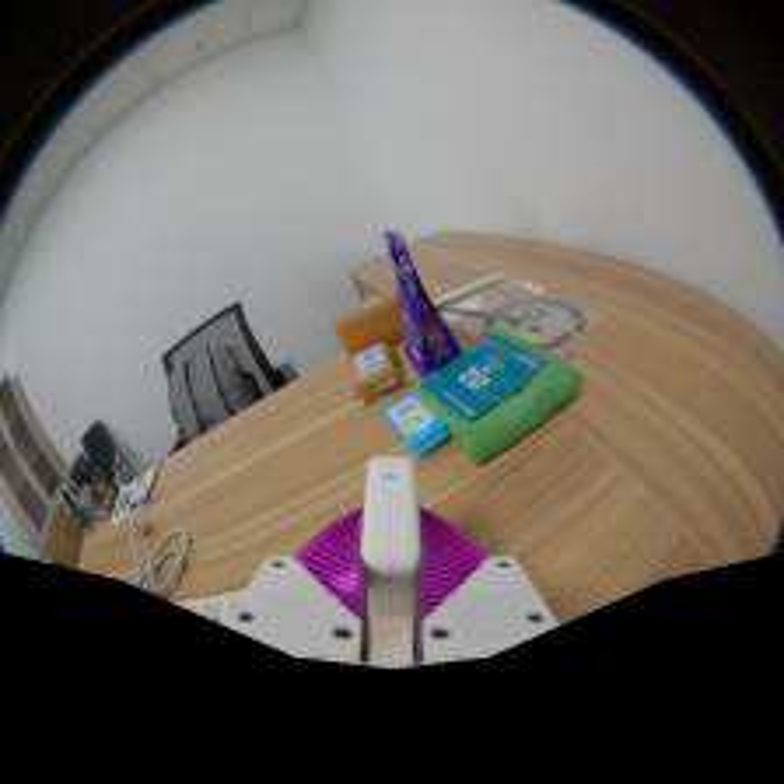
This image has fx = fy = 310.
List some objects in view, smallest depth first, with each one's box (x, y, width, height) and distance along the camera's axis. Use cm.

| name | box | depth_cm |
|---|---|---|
| green cloth | [413, 329, 168, 137] | 28.1 |
| teal packet | [424, 336, 122, 84] | 32.1 |
| blue packet | [385, 396, 63, 59] | 33.5 |
| purple snack bag | [385, 231, 77, 147] | 37.3 |
| brown snack packet | [350, 343, 56, 59] | 41.9 |
| clear plastic bag | [434, 273, 168, 77] | 45.1 |
| orange box | [332, 294, 74, 60] | 48.0 |
| gray backpack | [168, 343, 94, 105] | 87.6 |
| black mesh chair | [161, 301, 137, 151] | 98.3 |

